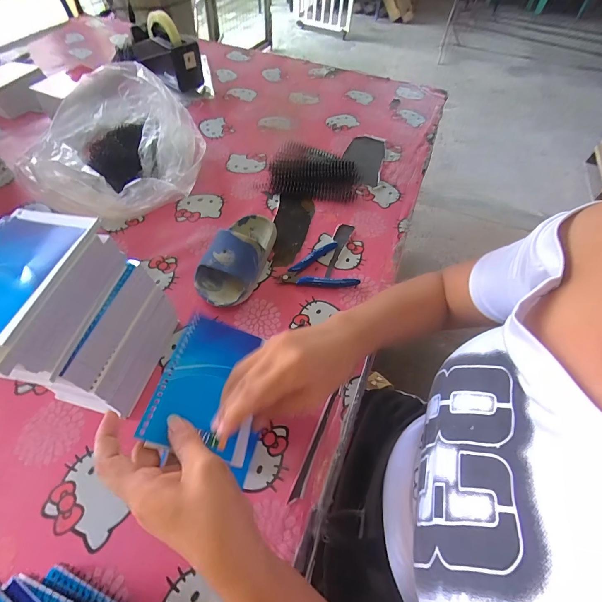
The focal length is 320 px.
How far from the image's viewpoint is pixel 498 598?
162 millimetres

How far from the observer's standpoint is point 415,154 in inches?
26.97

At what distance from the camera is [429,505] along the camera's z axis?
8.67 inches

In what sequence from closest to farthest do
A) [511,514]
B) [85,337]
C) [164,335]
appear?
[511,514]
[85,337]
[164,335]

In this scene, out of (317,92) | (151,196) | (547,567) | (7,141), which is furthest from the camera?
(317,92)

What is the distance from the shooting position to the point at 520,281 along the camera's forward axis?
0.841ft

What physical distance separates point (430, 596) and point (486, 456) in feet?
0.293

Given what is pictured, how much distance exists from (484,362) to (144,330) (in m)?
0.343

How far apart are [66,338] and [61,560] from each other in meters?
0.201

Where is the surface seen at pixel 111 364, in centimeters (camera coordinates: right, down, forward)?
(-19.0, 6.4, 32.1)

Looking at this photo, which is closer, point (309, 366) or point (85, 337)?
point (309, 366)

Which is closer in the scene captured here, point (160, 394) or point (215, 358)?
point (160, 394)

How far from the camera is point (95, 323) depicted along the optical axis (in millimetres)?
298

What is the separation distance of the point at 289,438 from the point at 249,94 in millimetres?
826

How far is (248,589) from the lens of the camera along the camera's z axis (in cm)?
20.1

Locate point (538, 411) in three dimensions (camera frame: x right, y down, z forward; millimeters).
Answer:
(141, 66, 190)

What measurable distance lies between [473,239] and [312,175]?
1498 mm

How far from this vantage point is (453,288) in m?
0.364

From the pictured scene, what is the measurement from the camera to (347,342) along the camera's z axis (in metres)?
0.287

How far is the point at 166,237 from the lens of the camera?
52.2cm

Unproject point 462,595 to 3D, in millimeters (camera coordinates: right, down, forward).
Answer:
(88, 160, 174)

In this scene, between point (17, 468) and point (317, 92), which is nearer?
point (17, 468)

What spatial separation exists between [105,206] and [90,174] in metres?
0.046
